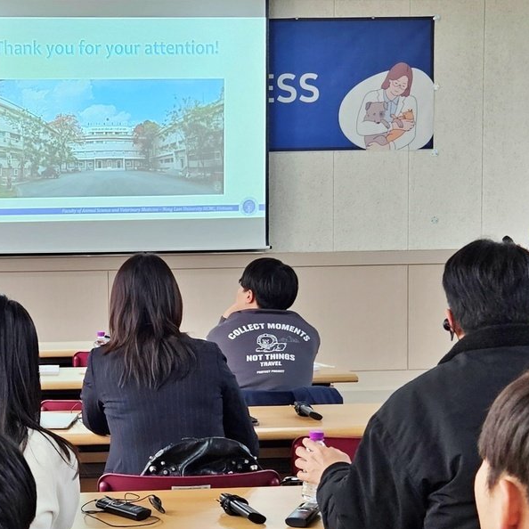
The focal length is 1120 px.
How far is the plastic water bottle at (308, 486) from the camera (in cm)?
288.5
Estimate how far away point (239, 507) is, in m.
2.771
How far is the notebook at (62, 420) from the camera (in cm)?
422.3
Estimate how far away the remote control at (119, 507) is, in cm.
281.6
